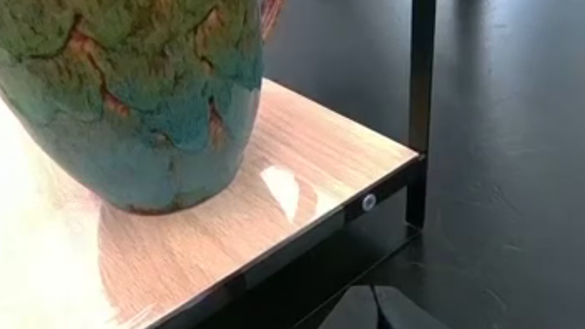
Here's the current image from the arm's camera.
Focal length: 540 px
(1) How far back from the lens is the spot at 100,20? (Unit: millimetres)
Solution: Around 159 mm.
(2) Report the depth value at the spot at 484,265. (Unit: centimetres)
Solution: Its depth is about 23.7 cm.
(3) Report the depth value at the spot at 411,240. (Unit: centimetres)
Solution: It's roughly 25.6 cm from the lens.
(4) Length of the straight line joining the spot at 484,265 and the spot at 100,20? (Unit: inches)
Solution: Around 7.2 in.
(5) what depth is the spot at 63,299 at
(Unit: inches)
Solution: That's 7.5 in.
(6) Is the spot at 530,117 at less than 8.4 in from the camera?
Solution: No
